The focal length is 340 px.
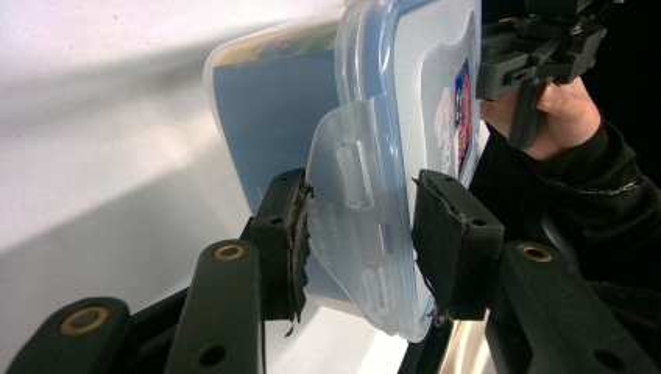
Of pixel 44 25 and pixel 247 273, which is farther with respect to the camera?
pixel 44 25

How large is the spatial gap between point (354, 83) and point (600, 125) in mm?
319

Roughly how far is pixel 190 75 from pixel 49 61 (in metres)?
0.05

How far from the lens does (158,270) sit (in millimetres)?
122

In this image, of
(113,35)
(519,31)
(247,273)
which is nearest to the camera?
(247,273)

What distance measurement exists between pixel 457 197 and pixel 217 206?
0.336 ft

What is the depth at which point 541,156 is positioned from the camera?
338mm

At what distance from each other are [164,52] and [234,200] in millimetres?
75

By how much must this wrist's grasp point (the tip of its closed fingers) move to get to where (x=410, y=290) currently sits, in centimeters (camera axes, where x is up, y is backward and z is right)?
(-3.1, -1.1, 2.0)

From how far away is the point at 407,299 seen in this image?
0.13 metres

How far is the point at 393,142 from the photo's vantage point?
9.6 centimetres

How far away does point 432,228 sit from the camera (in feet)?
0.30

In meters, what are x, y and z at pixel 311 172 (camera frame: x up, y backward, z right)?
(0.005, -0.113, -0.007)

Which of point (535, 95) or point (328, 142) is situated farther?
point (535, 95)

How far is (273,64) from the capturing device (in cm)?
11.2

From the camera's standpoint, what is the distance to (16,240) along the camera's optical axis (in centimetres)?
9.8

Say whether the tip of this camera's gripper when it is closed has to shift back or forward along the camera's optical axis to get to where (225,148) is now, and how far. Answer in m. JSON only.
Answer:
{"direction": "forward", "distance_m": 0.046}

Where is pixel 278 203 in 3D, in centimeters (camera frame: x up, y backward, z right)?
(-0.4, -8.7, -1.3)

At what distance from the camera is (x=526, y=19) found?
0.27 meters

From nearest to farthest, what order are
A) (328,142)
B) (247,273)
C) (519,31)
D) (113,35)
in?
(247,273), (328,142), (113,35), (519,31)

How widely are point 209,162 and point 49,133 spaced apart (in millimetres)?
56

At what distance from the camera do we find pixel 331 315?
21.6 cm

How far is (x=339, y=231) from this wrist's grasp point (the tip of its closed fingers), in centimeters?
1.3

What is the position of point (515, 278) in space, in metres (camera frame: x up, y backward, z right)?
(-0.017, -0.065, 0.036)

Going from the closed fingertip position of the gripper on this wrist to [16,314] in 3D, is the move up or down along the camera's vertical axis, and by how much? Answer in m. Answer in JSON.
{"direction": "down", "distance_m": 0.028}

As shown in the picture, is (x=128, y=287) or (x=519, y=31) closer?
(x=128, y=287)

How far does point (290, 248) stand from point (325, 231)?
0.05 m
